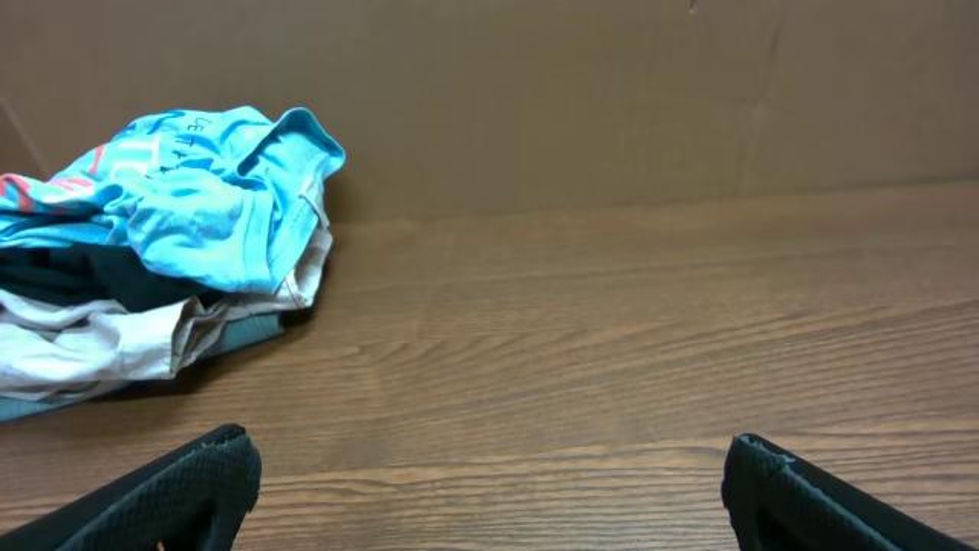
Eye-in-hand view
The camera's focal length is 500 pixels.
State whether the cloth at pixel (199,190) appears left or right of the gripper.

left

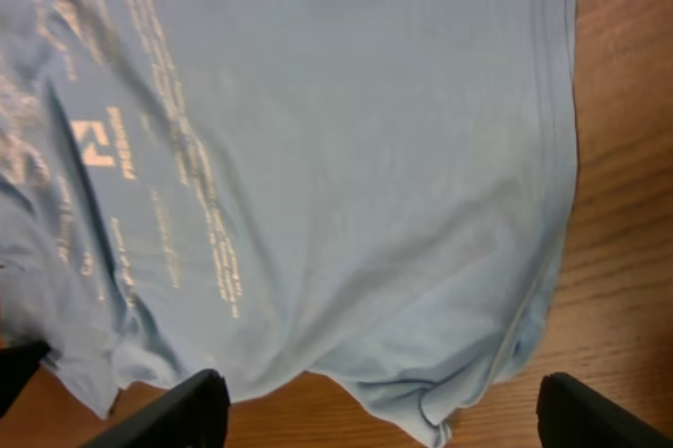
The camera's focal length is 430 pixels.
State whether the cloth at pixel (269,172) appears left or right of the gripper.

left

